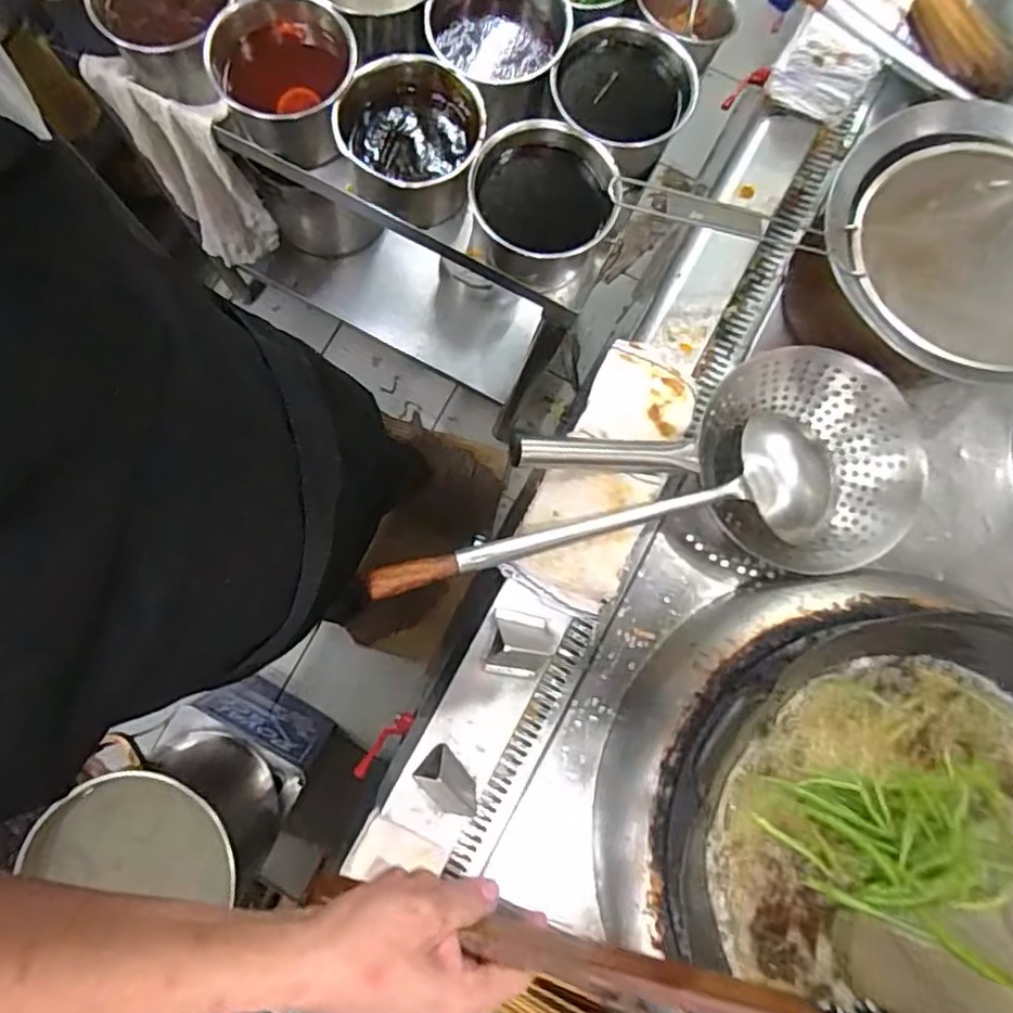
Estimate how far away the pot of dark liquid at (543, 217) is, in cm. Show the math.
Endpoints: (545, 119), (546, 293)
Real span ≈ 18.5 cm
Apparent span = √((546 - 545)² + (293 - 119)²) = 174 px
Focal length ≈ 690 px
Depth = focal length × real span / apparent span = 690 × 18.5 / 174 = 73.4 cm
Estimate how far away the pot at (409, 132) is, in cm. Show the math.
Endpoints: (418, 54), (418, 228)
Real span ≈ 19.4 cm
Apparent span = 228 - 54 = 174 px
Depth = focal length × real span / apparent span = 690 × 19.4 / 174 = 76.9 cm
